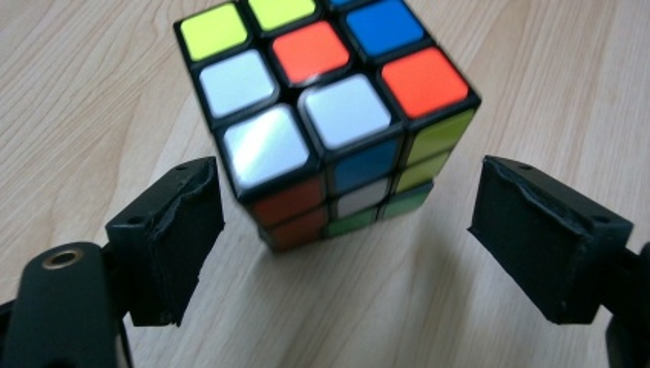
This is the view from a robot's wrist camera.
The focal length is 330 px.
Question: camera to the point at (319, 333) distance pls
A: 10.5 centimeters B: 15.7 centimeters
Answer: A

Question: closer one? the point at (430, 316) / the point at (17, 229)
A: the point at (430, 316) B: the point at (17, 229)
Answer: A

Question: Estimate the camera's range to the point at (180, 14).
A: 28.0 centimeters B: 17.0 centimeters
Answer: B

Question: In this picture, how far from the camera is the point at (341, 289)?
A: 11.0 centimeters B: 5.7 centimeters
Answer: A

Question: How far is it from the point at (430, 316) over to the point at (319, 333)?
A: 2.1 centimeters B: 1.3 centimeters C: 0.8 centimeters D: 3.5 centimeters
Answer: D

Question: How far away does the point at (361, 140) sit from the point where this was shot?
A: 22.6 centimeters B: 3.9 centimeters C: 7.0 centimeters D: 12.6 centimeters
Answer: C

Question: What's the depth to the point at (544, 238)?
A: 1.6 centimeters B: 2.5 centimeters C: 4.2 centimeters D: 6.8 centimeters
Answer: D

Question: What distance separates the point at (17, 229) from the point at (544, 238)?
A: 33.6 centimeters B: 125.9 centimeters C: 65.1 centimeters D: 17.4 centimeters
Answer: D

